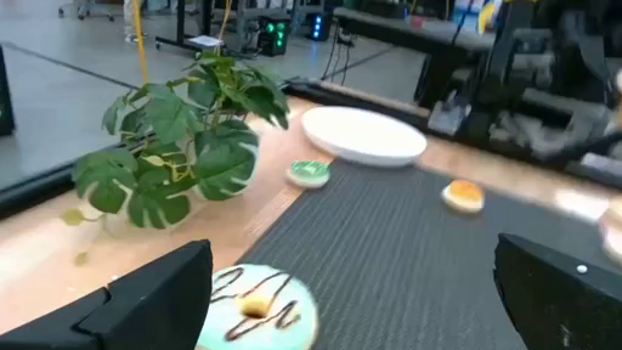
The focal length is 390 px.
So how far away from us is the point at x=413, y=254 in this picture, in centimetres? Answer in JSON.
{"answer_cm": 37.6}

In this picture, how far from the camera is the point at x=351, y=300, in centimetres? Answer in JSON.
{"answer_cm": 30.7}

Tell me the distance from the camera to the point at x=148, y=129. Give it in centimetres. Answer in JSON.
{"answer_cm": 32.5}

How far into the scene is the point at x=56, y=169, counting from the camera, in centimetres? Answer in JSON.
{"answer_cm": 37.6}

